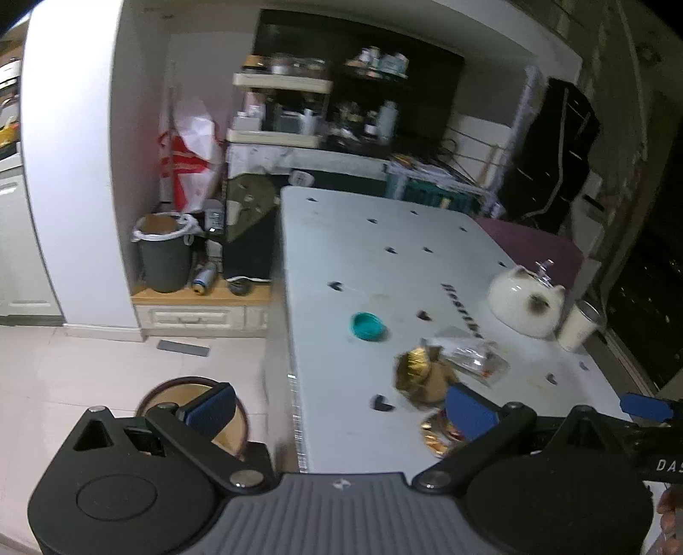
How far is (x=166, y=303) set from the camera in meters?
1.140

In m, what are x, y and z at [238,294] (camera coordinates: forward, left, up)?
(1.222, 0.409, 0.073)

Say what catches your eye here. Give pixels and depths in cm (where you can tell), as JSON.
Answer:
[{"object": "round brown-rimmed bin", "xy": [170, 395]}, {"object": "gold wrapper", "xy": [421, 374], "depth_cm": 39.0}]

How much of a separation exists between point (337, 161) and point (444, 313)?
71.1 centimetres

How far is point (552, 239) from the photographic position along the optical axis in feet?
3.777

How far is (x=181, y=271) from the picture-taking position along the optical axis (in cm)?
113.6

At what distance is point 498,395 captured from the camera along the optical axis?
44.2 centimetres

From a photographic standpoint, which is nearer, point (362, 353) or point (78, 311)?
point (362, 353)

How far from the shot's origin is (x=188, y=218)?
1.110 m

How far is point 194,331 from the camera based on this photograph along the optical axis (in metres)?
1.275

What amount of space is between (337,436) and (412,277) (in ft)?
1.314

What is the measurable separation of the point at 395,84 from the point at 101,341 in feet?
5.206

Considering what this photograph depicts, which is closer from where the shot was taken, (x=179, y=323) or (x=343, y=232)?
(x=343, y=232)

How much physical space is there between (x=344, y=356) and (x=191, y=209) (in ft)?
3.387

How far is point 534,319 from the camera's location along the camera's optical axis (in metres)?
0.550

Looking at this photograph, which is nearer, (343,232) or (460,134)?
(343,232)

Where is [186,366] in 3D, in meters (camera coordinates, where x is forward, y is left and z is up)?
(1.186, 0.637, -0.222)

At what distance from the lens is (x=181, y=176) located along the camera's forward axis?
41.40 inches
